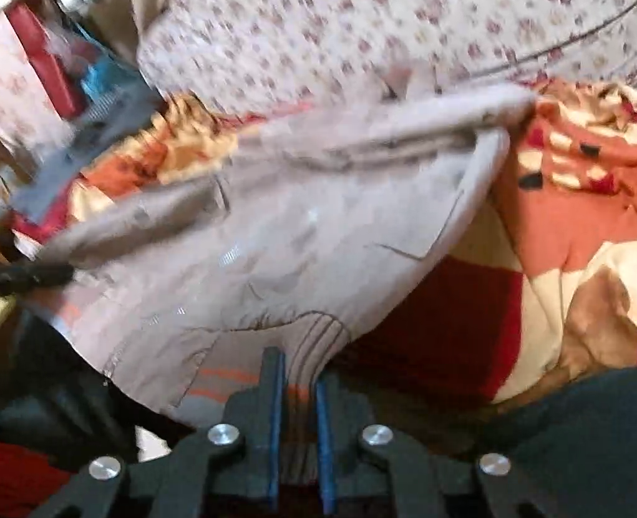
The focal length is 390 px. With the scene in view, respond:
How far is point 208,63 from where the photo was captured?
0.909 meters

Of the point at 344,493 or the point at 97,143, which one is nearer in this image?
the point at 344,493

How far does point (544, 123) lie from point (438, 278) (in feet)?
0.802

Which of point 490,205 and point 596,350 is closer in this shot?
point 596,350

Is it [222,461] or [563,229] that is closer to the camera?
[222,461]

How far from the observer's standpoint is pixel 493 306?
25.8 cm

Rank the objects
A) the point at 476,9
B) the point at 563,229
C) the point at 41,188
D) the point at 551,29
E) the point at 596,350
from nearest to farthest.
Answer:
the point at 596,350 < the point at 563,229 < the point at 551,29 < the point at 476,9 < the point at 41,188

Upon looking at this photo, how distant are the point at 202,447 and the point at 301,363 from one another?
4.7 cm

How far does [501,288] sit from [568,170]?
144 millimetres

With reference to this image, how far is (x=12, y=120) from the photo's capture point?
1.351 meters

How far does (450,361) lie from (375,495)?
22.1 centimetres

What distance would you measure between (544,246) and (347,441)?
25.0cm

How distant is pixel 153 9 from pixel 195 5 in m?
0.267

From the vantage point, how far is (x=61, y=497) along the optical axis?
0.051 meters

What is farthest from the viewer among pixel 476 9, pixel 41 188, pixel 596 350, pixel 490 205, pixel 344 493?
pixel 41 188

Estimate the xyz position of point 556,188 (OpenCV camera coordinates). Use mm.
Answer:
(215, -62, 292)

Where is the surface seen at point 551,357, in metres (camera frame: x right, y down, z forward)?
(0.161, 0.067, 0.223)

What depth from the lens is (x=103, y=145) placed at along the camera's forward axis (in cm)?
79.2

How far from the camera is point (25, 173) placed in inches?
55.14

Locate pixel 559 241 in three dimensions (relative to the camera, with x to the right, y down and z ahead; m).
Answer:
(0.188, -0.014, 0.255)

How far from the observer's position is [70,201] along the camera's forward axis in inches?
26.92

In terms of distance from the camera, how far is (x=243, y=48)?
2.768 feet

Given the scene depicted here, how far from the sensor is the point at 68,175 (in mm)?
749
